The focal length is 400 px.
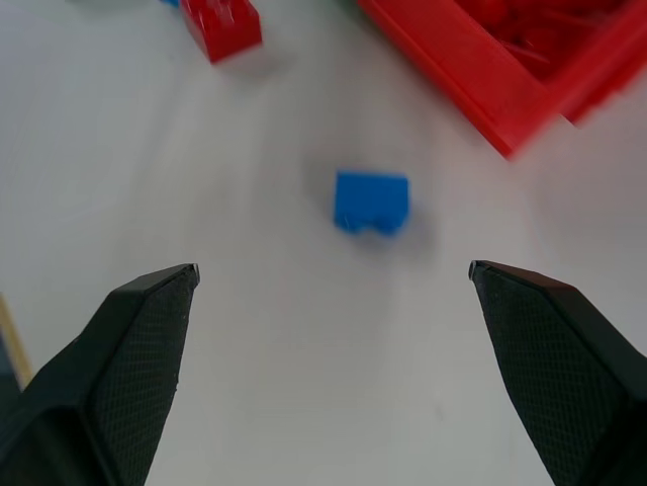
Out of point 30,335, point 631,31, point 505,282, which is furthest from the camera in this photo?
point 30,335

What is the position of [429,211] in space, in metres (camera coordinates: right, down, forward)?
(0.050, -0.014, 0.183)

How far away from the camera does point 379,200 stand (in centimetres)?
16.7

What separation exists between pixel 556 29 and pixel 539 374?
0.164 metres

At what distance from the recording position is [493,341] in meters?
0.094

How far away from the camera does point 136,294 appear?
74mm

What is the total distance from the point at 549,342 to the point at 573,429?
14 millimetres

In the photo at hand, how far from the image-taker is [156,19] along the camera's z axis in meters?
0.234

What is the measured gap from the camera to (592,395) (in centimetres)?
6.1

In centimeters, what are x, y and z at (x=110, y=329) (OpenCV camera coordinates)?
(-3.5, 1.5, 6.6)

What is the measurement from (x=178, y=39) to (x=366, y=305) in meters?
0.184

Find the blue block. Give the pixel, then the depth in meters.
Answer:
[373,200], 0.167 meters

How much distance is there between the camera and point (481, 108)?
0.555ft

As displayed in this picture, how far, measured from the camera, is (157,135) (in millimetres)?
204

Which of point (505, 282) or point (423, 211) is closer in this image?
point (505, 282)

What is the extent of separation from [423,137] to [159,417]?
0.557 feet

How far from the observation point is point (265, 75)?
0.217m

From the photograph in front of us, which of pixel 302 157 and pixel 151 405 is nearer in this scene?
pixel 151 405
